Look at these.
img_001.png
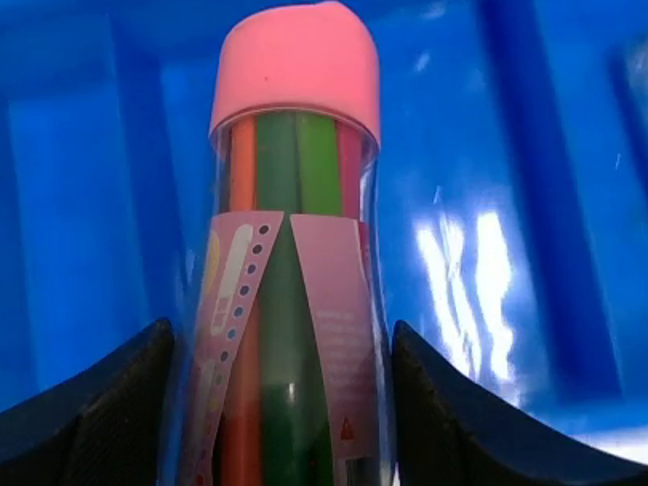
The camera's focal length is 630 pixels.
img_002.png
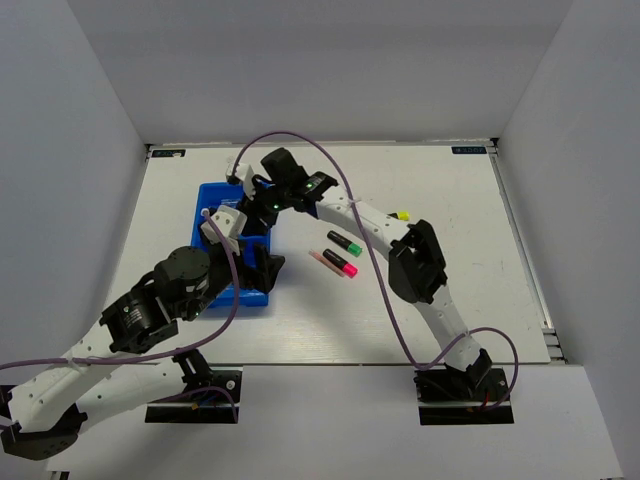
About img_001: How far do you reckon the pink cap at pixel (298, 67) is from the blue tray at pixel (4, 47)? Around 17.9 cm.
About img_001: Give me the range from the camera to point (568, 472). 6.5 cm from the camera.
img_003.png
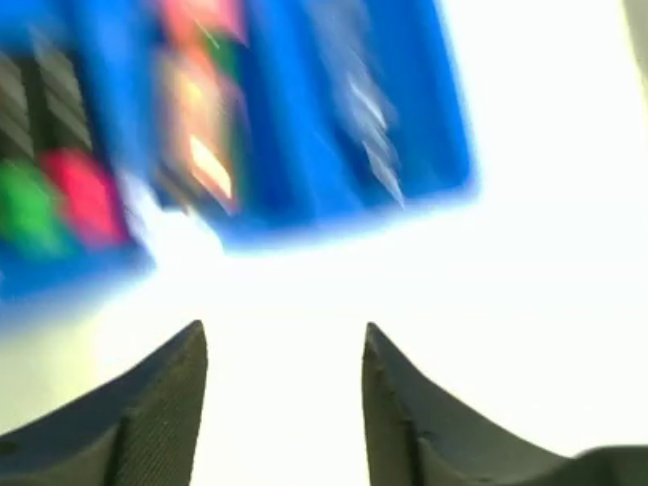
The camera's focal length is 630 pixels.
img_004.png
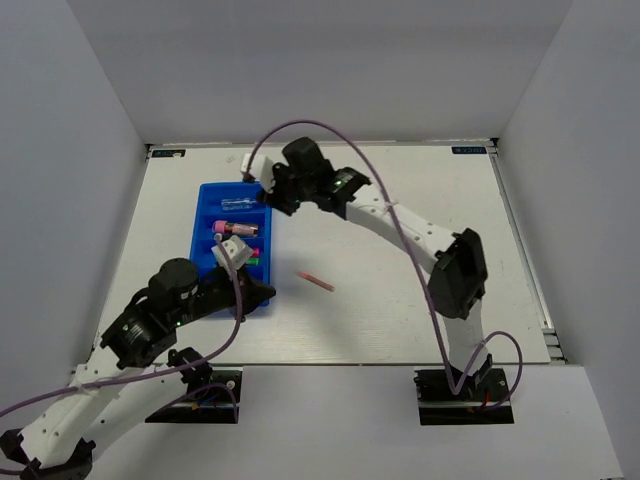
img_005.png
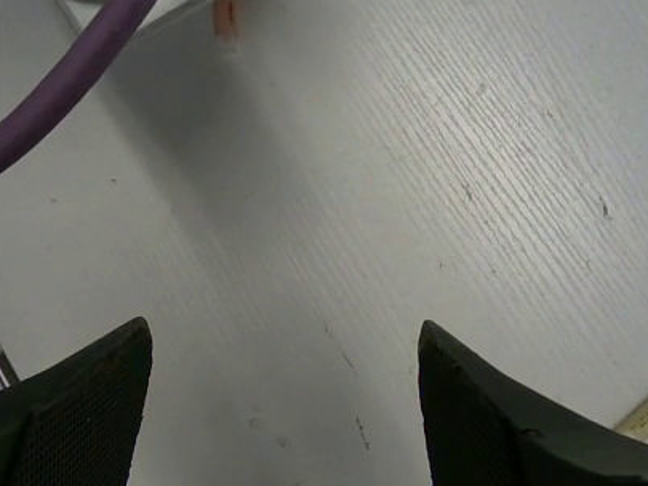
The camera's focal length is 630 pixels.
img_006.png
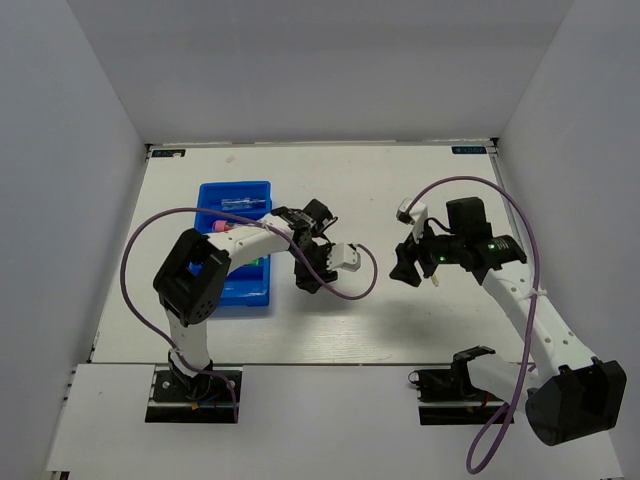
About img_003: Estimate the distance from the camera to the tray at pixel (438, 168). Depth: 35.0 cm.
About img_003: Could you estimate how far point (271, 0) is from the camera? The camera is 35.1 cm from point (271, 0).
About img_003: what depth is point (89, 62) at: I'd estimate 31.7 cm.
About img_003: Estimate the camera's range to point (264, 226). Point (264, 226) sits about 33.6 cm away.
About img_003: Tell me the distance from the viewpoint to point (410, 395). The depth is 9.8 cm.
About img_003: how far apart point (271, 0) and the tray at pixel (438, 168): They're about 13.1 cm apart.
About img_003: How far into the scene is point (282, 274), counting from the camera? Maybe 37.0 cm.
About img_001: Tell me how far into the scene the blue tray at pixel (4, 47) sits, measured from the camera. Maybe 26.1 cm.
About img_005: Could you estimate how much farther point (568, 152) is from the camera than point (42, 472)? Point (568, 152) is 20.5 cm farther back.
